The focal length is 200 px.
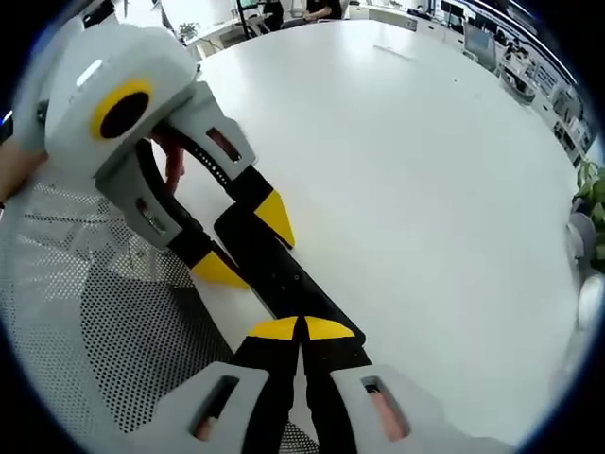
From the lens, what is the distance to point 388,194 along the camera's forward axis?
0.172 m

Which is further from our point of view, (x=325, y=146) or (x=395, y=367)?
(x=325, y=146)

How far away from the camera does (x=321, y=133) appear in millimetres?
211

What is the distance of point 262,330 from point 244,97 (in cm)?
33.2

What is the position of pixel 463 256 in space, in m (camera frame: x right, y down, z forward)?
(0.151, 0.027, 0.138)

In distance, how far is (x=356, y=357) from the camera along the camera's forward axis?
0.213ft

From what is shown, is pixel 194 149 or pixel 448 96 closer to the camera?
pixel 194 149

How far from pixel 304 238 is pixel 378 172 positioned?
3.88 inches

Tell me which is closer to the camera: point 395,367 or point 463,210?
point 395,367

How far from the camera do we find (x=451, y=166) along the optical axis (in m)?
0.174

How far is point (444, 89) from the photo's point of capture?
0.790 feet

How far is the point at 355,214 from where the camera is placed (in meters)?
0.169

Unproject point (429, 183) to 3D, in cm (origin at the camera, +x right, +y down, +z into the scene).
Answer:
(13.1, -4.4, 17.0)

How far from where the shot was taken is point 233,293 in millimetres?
152

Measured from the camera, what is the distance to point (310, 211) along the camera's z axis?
17.5 cm

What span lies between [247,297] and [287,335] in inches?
3.00

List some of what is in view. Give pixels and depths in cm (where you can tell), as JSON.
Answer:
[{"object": "remote", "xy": [284, 279], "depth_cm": 14.2}, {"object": "mesh", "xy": [113, 323]}]
